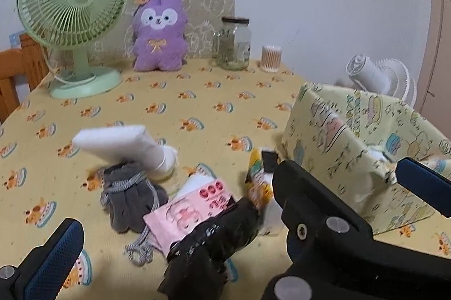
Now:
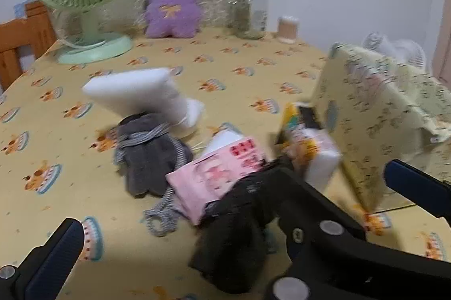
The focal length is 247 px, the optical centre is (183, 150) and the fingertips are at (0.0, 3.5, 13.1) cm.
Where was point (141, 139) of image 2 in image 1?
[121, 187]
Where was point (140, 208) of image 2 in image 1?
[122, 243]
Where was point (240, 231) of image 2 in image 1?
[196, 266]
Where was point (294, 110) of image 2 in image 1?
[259, 154]
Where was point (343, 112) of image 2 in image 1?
[307, 151]
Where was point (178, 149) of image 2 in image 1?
[153, 194]
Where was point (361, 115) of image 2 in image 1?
[322, 156]
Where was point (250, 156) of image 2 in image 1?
[217, 198]
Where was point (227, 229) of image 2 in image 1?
[187, 263]
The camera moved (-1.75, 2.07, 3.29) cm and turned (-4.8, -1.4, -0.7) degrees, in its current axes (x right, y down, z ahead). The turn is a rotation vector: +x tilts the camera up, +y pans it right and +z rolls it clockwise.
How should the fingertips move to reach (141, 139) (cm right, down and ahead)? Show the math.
Match in image 1: (121, 187)
Lens distortion: too large to triangulate
Depth by eye ≈ 17.1 cm
Right of the camera = (x − centre x) × depth / focal length = (141 − 183) × 17.1 / 247 = -2.9 cm
Down from the camera = (y − centre y) × depth / focal length = (139 − 150) × 17.1 / 247 = -0.8 cm
Offset = (right, down, depth) − fingertips = (-2.9, -0.8, 17.1) − (0.0, 3.5, 13.1) = (-2.9, -4.3, 4.0) cm
Between the fingers? no
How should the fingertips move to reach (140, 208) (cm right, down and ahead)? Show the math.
Match in image 1: (122, 243)
Lens distortion: too large to triangulate
Depth by eye ≈ 17.8 cm
Right of the camera ≈ -3.2 cm
Down from the camera ≈ 4.3 cm
Offset = (right, down, depth) − fingertips = (-3.2, 4.3, 17.8) − (0.0, 3.5, 13.1) = (-3.2, 0.8, 4.7) cm
Between the fingers? no
